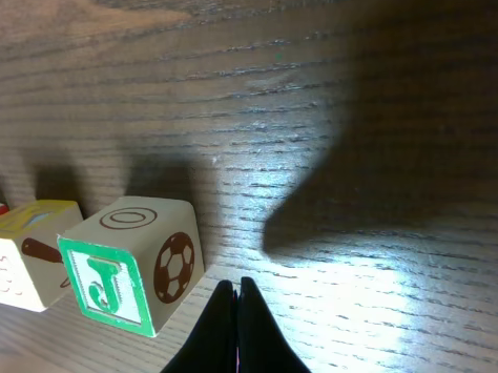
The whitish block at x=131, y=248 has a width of 1.6 inches.
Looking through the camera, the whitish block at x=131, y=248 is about 3.4 inches away.
